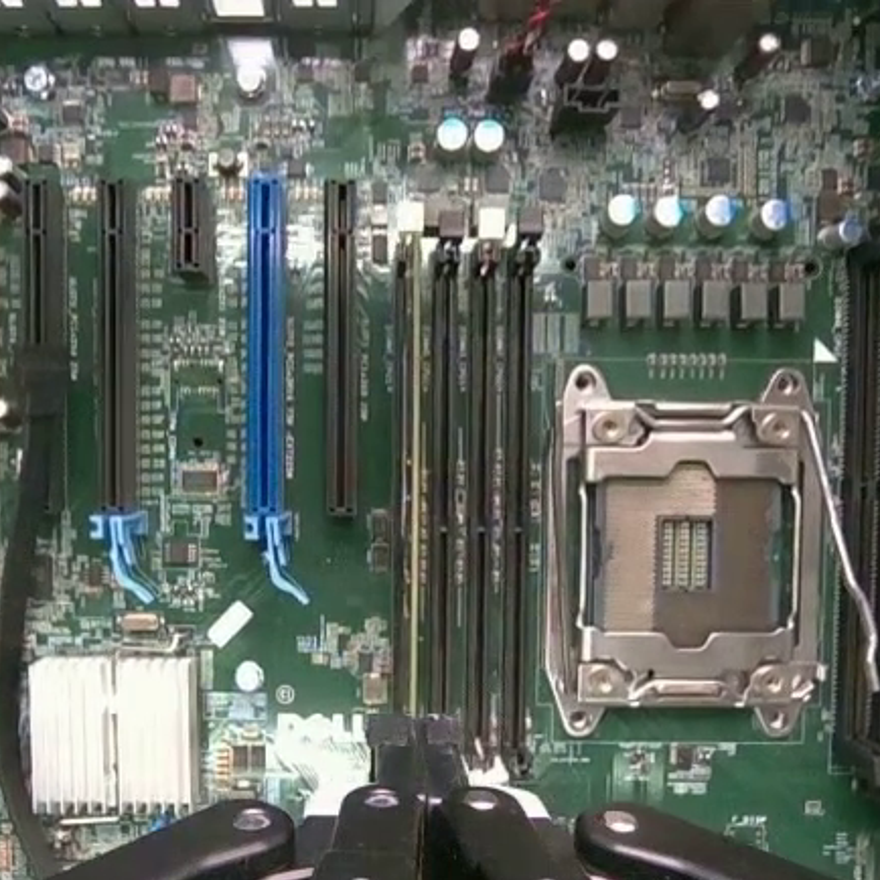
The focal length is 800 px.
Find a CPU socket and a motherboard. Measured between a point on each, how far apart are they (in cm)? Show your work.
CPU socket: pixel (684, 505), depth ~ 21.9 cm
Motherboard: pixel (528, 374), depth ~ 22.0 cm
Offset across the image ~ 5.6 cm
Depth offset = 22.0 - 21.9 = 0.1 cm
Straight-line distance = sqrt(offset across the image**2 + depth offset**2) = sqrt(5.6**2 + 0.1**2) = 5.6 cm
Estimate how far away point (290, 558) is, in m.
0.224
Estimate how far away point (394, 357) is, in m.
0.221
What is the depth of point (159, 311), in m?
0.222
